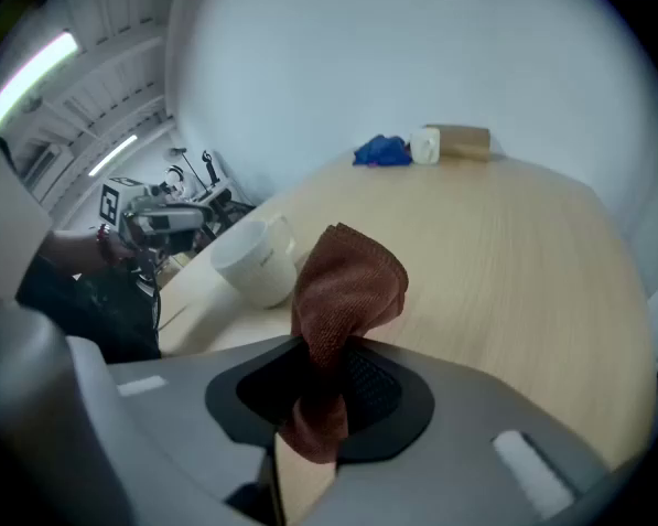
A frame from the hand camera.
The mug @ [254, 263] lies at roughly 17.9 cm from the camera.
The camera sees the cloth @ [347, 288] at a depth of 10.0 cm.
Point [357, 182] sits 42.1 cm from the camera.
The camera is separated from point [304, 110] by 70.2 cm.
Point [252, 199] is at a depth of 213.9 cm.
